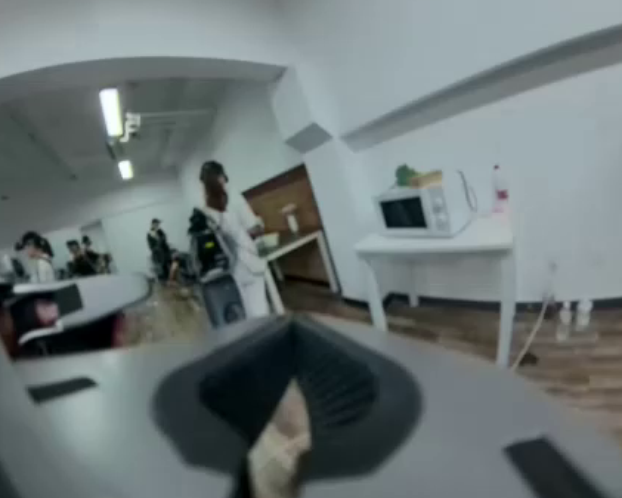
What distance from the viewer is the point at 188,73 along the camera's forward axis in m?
1.029

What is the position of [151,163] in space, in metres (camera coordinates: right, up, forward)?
(-4.362, 2.191, 4.829)

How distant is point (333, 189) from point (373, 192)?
1.045 feet

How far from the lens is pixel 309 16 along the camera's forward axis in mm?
1140

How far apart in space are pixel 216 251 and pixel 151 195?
18.612ft

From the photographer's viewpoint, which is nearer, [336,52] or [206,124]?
[336,52]

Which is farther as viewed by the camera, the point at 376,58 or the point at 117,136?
the point at 117,136

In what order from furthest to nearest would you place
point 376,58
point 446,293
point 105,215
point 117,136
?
point 105,215 > point 117,136 > point 446,293 > point 376,58

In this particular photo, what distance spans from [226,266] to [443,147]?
156.7 centimetres

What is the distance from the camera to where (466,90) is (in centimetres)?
91.6

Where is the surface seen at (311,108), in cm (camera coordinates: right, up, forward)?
(1.2, 99.1, 136.6)

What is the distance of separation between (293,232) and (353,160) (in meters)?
1.126

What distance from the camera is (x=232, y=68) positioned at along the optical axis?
3.790 feet

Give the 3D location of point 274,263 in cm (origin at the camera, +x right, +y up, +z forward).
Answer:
(-55.7, -23.2, 335.2)

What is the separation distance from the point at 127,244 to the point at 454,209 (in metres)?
6.940

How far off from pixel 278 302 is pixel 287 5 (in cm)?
267.0

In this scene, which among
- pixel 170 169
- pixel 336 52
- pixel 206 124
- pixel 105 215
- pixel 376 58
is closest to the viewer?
pixel 376 58

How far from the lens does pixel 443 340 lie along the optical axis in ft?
4.357

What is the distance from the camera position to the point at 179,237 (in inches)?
226.23

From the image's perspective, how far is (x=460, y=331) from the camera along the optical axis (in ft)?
4.364

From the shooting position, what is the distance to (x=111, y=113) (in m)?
1.825

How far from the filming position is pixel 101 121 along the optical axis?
2.311 meters

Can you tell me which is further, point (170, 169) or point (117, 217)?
point (170, 169)
